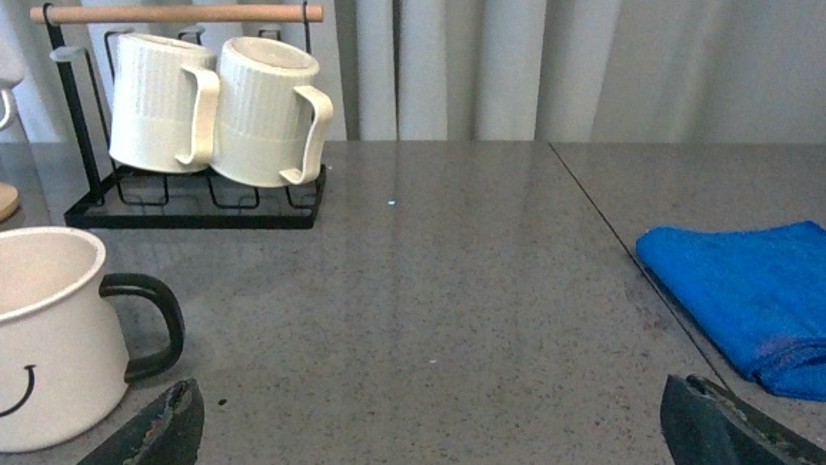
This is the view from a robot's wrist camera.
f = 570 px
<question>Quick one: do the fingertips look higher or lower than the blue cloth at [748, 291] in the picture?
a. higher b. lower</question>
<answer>b.</answer>
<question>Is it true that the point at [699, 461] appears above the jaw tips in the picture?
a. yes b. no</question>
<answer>b.</answer>
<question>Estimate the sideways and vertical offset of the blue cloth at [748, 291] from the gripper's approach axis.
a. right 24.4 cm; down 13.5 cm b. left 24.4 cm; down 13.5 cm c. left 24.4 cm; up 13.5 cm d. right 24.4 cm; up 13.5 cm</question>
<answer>a.</answer>
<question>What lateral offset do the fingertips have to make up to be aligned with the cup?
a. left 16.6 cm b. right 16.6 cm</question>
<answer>a.</answer>
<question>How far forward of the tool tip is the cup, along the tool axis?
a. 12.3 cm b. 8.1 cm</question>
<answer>a.</answer>
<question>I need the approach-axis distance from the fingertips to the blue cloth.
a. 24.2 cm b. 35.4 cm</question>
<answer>a.</answer>
